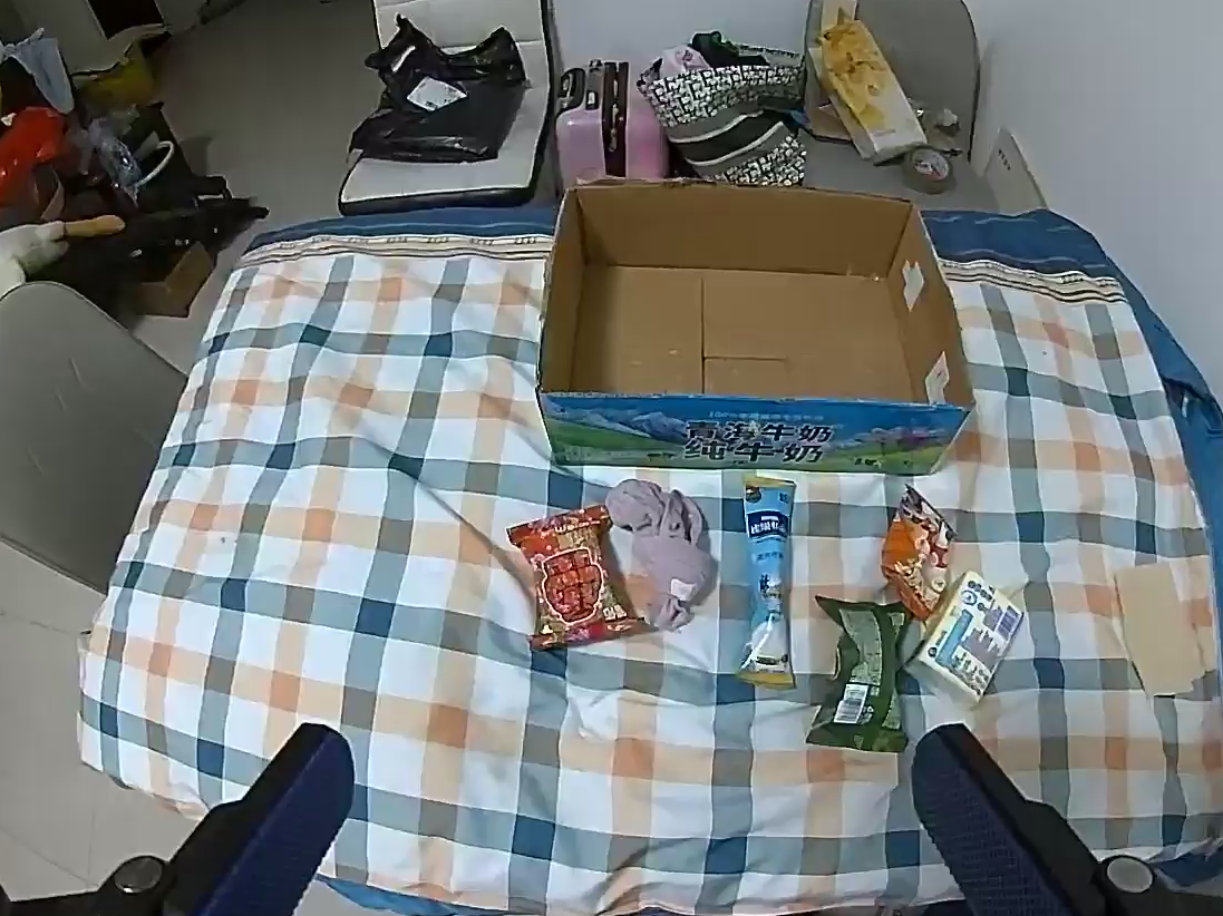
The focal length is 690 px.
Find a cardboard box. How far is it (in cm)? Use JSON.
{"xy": [712, 324], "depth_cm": 62.3}
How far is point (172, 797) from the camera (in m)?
0.462
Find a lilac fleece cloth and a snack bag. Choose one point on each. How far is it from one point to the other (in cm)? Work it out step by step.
Lilac fleece cloth: pixel (663, 520), depth ≈ 50.7 cm
Snack bag: pixel (582, 606), depth ≈ 49.7 cm
Gap in the image plane ≈ 8.7 cm
Depth gap = 50.7 − 49.7 = 1.0 cm
Distance = √(gap in the image plane² + depth gap²) = √(8.7² + 1.0²) = 8.8 cm
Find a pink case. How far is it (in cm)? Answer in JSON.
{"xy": [608, 134], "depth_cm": 119.7}
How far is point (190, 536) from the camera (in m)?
0.541
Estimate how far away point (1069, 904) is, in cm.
6.3
